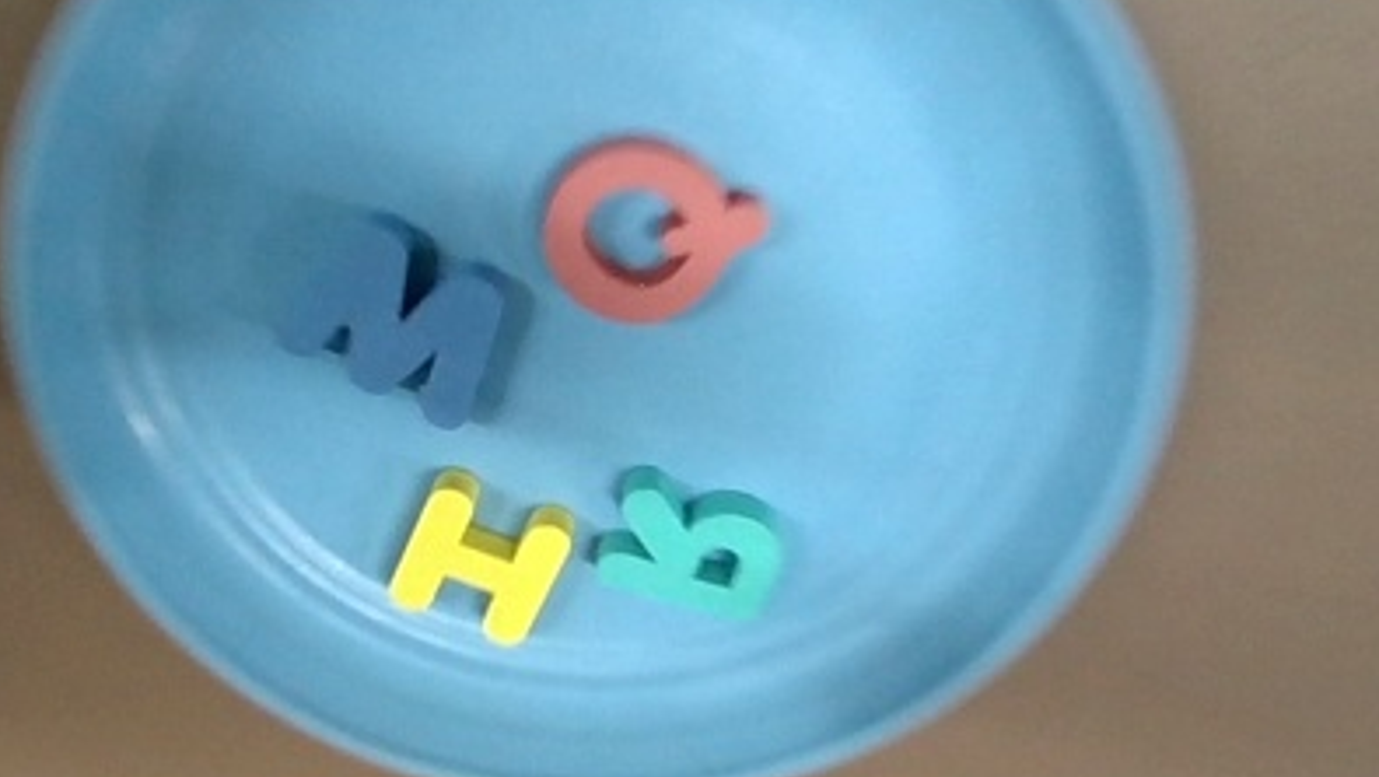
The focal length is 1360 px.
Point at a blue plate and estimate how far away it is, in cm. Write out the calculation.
Position in the image: (953, 26)
Opposite edges: (1, 264), (1191, 264)
Apparent size = 1191 − 1 = 1190 px
Real size ≈ 19.7 cm
Distance = focal length × real size / apparent size = 1360 × 19.7 / 1190 = 22.5 cm
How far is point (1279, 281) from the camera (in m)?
0.244
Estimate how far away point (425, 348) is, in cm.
24.7
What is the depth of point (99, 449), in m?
0.248
